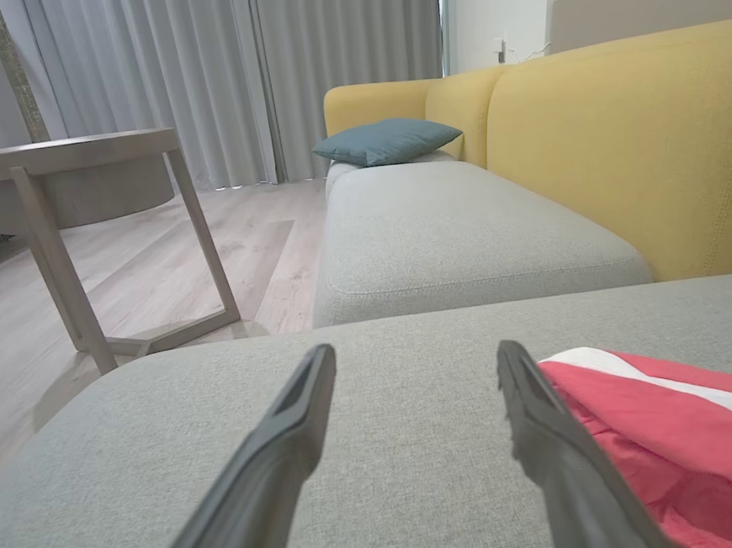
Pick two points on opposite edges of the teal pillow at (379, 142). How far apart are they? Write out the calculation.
Actual span ≈ 64.5 cm
Edges: (314, 152), (460, 131)
Span in pixels = √((460 - 314)² + (152 - 131)²) = 148 px
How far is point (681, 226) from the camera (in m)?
0.654
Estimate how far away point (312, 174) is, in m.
3.552
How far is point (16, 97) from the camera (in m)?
2.418
